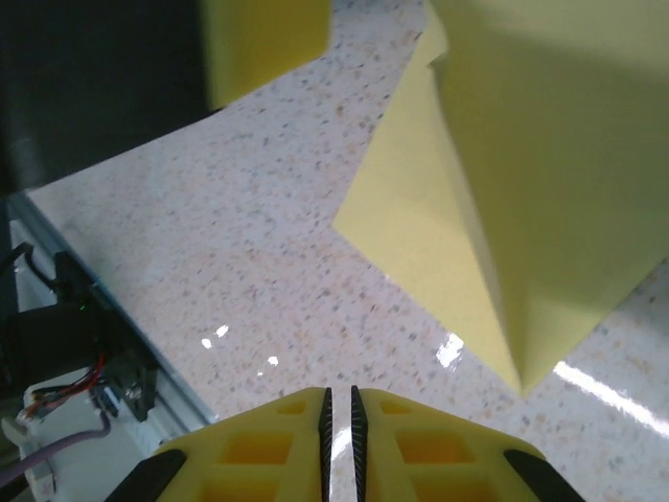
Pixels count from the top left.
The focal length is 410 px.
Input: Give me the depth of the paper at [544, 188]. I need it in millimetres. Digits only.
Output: 120
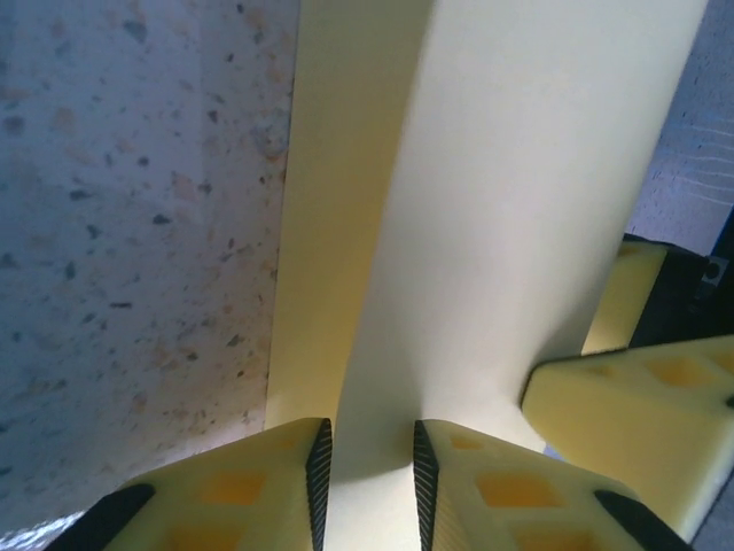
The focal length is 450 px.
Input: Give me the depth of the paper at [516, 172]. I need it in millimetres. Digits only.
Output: 84
